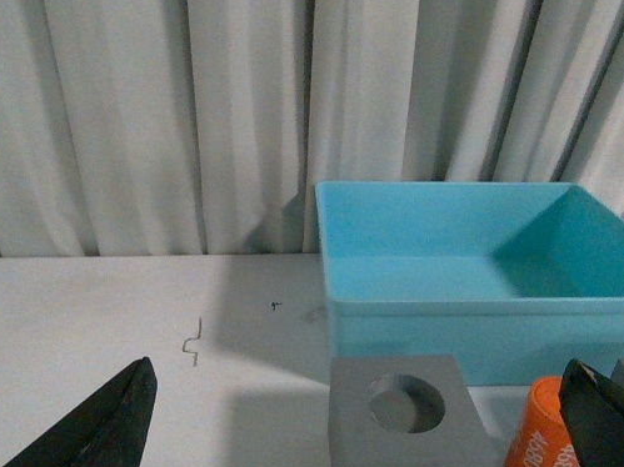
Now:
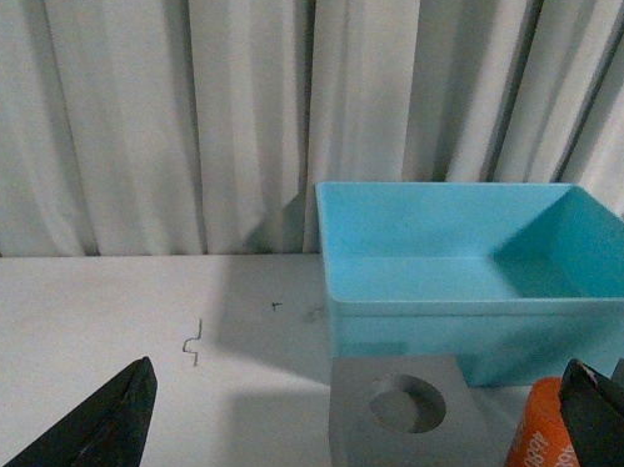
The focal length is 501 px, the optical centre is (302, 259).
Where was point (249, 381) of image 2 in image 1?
[248, 381]
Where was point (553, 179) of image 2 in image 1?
[553, 178]
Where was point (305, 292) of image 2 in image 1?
[305, 292]
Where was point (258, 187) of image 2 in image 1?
[257, 187]
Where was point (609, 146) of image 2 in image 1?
[609, 145]
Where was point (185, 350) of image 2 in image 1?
[185, 350]
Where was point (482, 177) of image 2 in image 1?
[482, 177]
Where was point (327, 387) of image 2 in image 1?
[326, 387]
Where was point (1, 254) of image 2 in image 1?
[1, 254]
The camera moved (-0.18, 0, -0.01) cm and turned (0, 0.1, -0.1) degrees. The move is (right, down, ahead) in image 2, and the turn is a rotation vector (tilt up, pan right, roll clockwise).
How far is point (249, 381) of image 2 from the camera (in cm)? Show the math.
Match in image 1: (248, 381)
Lens distortion: small
With the camera's turn undone = (248, 381) rotated by (0, -0.1, 0.1) degrees = (247, 381)
Shift in x = 247 − 249 = -2 px, too small to triangulate
Depth ≈ 45.3 cm
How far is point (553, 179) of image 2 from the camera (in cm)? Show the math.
Match in image 1: (553, 178)
Lens distortion: small
With the camera's turn undone = (553, 178) rotated by (0, -0.1, 0.1) degrees = (552, 179)
Shift in x = 552 − 553 = -1 px, too small to triangulate
Depth ≈ 60.5 cm
